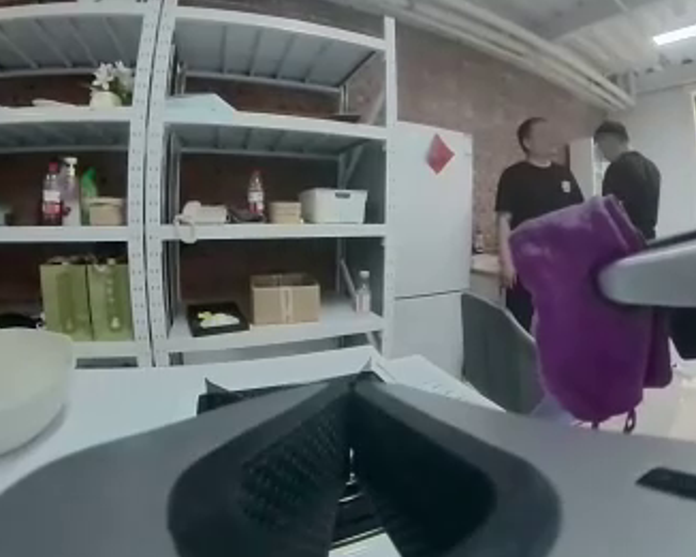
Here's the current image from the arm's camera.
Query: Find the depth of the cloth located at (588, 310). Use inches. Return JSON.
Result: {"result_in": 6.7}
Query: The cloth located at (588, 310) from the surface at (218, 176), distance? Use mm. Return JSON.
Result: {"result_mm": 1781}
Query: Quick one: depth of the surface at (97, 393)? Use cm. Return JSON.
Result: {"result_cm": 43.7}
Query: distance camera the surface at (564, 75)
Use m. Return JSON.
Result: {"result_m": 2.508}
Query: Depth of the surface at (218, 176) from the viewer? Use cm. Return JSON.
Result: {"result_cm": 162.5}
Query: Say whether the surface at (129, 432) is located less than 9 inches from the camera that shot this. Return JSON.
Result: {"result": false}
